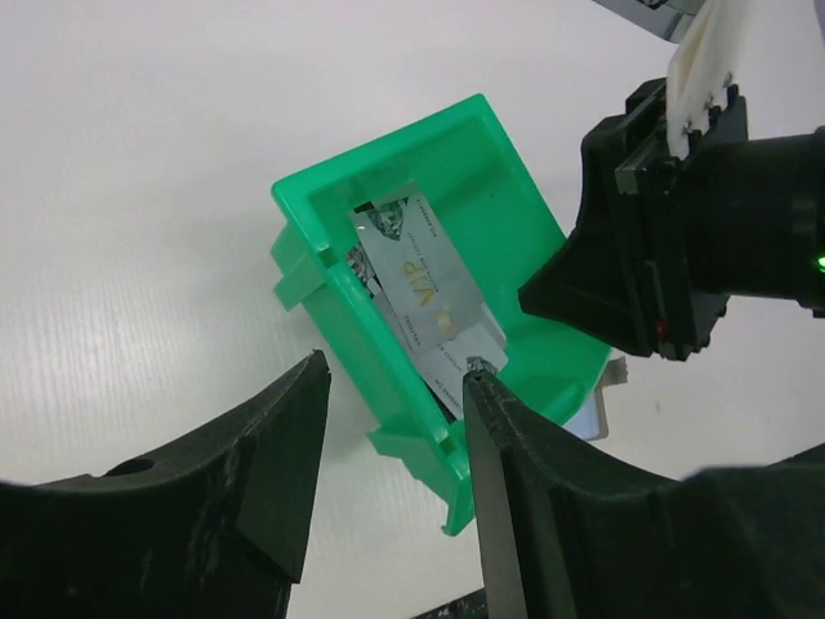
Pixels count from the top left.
Should the robot shift its gripper right or left to make more space between the gripper and the white credit card at <433, 295>?
left

Is the green bin at <456, 154> within reach for the gripper fingertips if they can only go 0.2 m in a straight line? Answer yes or no.
yes

Where is the white credit card at <433, 295> vertically in the frame compared to the green bin at <456, 154>, up or down?
down

